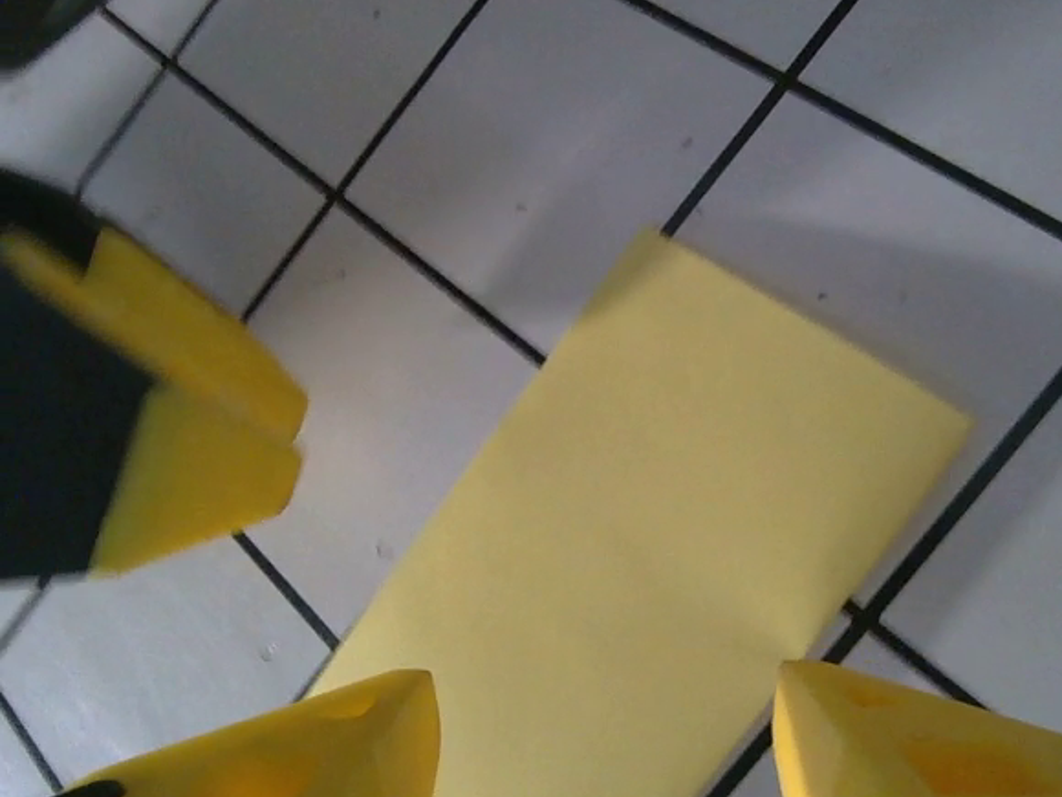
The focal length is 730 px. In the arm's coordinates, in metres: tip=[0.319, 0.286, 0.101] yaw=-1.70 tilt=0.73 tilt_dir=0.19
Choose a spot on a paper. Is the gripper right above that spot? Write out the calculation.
Paper: at (641, 576)
Where the gripper would land: (699, 653)
Offset right in the picture ≈ -0.014 m
Offset up in the picture ≈ 0.019 m
Picture right, in the arm's axes = (cos(yaw), sin(yaw)) = (cos(-1.70), sin(-1.70)) = (-0.129, -0.992)
Picture up, in the arm's axes = (-sin(yaw), cos(yaw)) = (0.992, -0.129)
Move = offset right · picture right + offset up · picture up = -0.014 · (-0.129, -0.992) + 0.019 · (0.992, -0.129) = (0.021, 0.011) m
Target = tip + move = (0.319, 0.286) + (0.021, 0.011) = (0.340, 0.297) m
Distance to move = √(0.021² + 0.011²) = 0.024 m
Lined up (within 0.02 m)? 0.024 ≥ 0.02, so no
